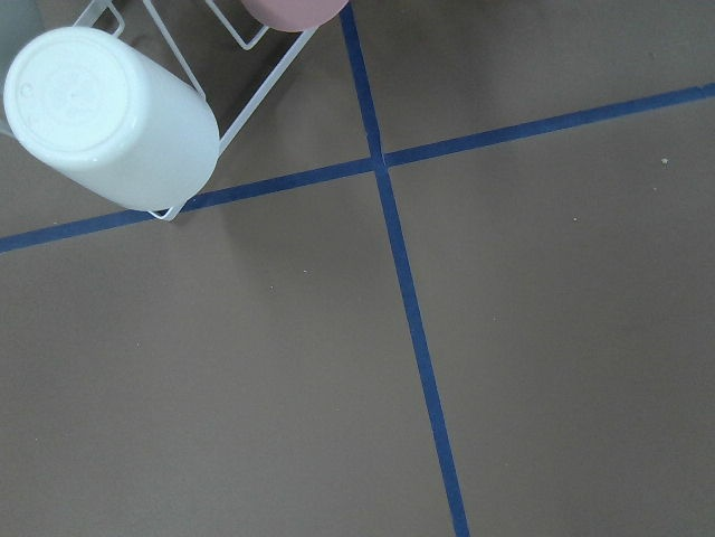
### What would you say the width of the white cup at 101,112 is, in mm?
Measured across, the white cup at 101,112 comes to 59 millimeters.

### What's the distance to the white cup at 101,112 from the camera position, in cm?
The camera is separated from the white cup at 101,112 by 20.2 centimeters.

